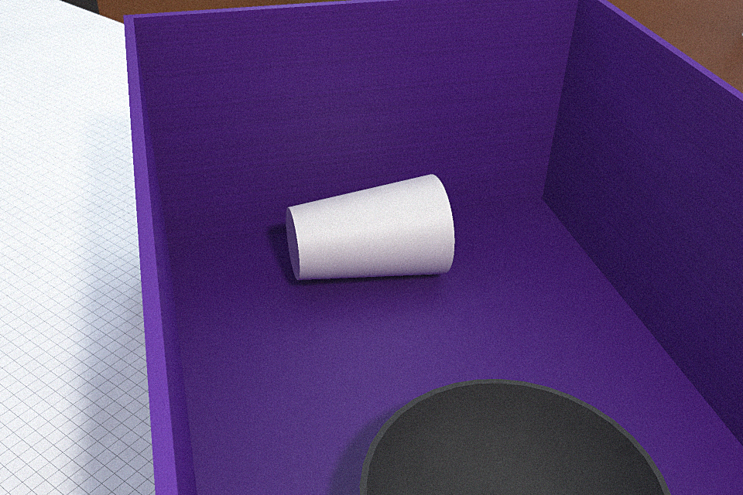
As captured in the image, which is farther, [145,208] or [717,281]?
[717,281]

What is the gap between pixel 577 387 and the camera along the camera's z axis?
466mm

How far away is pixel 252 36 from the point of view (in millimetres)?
491

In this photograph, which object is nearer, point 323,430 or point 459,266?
point 323,430

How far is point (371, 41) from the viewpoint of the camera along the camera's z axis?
51.4 centimetres

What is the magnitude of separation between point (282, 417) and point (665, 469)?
0.678ft

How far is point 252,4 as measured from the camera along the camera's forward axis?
2.704 meters

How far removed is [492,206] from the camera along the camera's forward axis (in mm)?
619

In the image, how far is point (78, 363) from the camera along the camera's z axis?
47.4 cm

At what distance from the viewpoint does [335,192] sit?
57.5 centimetres

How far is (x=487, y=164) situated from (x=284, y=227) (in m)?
0.159

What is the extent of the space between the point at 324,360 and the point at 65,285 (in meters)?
0.189

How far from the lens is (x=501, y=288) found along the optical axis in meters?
0.538

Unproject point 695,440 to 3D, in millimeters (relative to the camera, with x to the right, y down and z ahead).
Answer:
(177, 106, 436)

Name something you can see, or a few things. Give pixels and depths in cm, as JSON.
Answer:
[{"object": "cup", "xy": [374, 232], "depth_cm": 49.9}]

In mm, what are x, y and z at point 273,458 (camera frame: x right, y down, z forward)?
(-51, 111, 419)

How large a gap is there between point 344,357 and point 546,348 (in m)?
0.125

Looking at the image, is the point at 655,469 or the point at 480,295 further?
the point at 480,295
